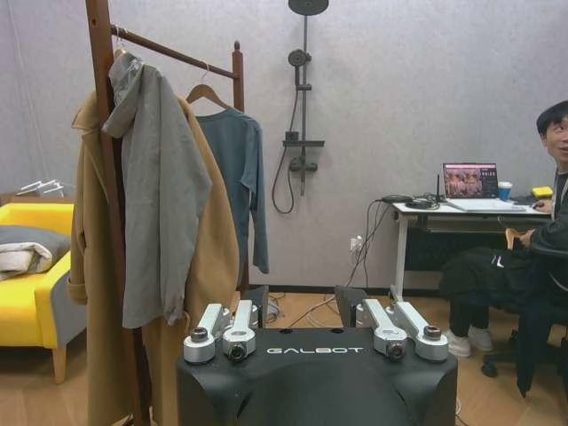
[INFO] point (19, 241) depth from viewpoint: 1.48 m
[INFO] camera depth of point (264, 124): 1.95 m
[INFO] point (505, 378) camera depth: 1.40 m
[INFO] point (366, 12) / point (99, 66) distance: 1.66 m
